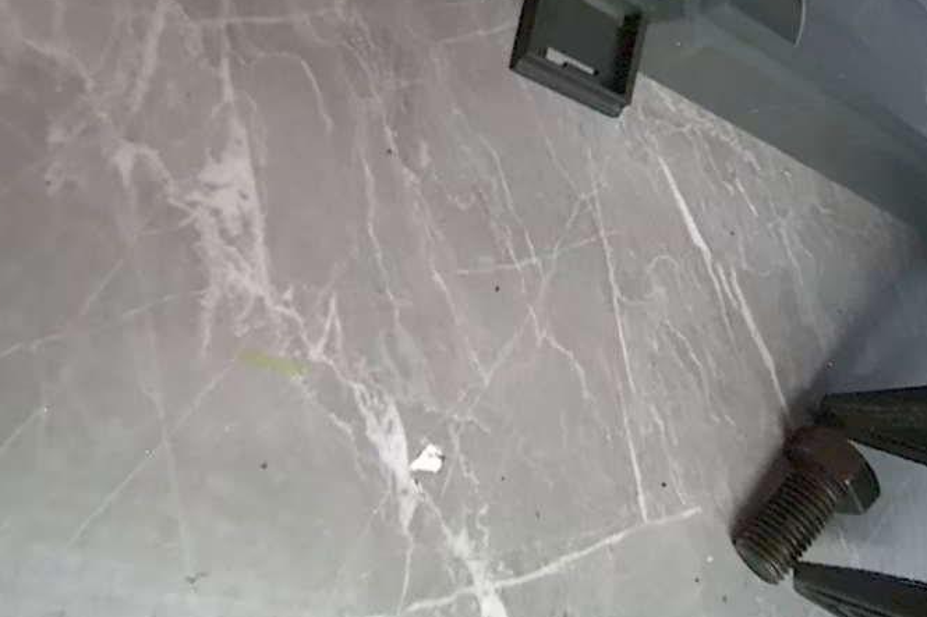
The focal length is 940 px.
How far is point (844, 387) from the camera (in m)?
0.29
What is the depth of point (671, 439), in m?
0.25
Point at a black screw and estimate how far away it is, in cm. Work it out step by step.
Position in the image: (818, 483)
Edge pixels: (736, 550), (856, 448)
Size in pixels = sqrt((856 - 736)^2 + (550 - 448)^2) = 157 px
Real size ≈ 4.2 cm
Depth = focal length * real size / size in pixels = 940 * 4.2 / 157 = 25.1 cm
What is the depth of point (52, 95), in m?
0.15
